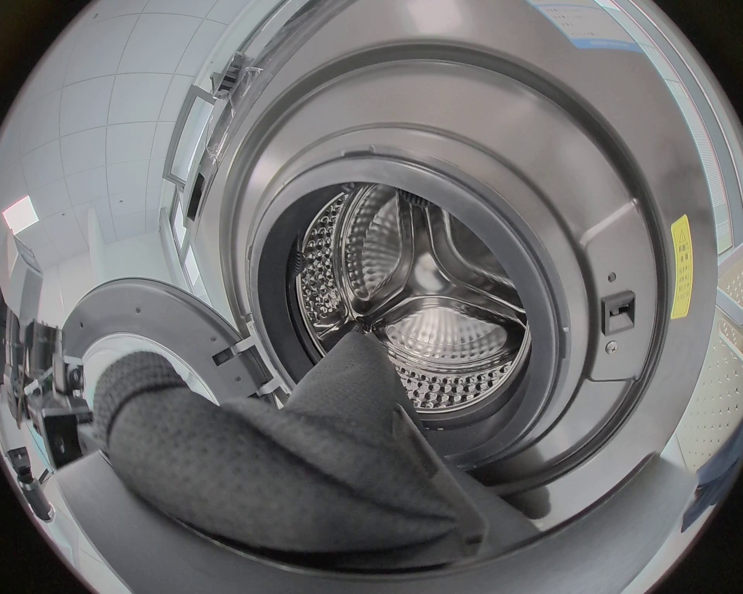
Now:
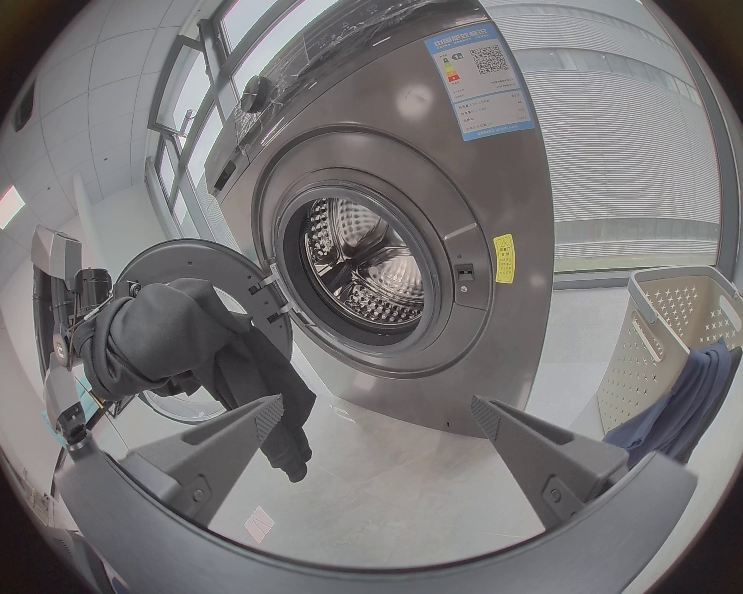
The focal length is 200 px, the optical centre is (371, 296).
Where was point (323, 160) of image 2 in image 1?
[315, 130]
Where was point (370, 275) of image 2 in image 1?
[388, 336]
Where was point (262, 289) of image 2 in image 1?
[233, 358]
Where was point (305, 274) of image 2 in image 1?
[296, 336]
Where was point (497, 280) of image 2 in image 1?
[672, 314]
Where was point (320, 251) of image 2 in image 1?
[324, 306]
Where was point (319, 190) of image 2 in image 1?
[306, 179]
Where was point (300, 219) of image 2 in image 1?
[287, 248]
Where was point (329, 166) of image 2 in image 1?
[326, 136]
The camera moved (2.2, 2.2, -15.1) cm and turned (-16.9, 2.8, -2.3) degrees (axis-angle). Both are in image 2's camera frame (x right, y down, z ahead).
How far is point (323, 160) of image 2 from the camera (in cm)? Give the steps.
Same point in image 1: (315, 130)
Lens distortion: too large to triangulate
Depth by eye ≈ 22.8 cm
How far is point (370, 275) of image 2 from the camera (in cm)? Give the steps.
Same point in image 1: (388, 336)
Lens distortion: small
Without the rotation = (388, 336) rotated by (16.9, -2.8, 2.3) degrees = (378, 277)
Shift in x = 378 − 370 = 8 px, too small to triangulate
Depth by eye ≈ 69.4 cm
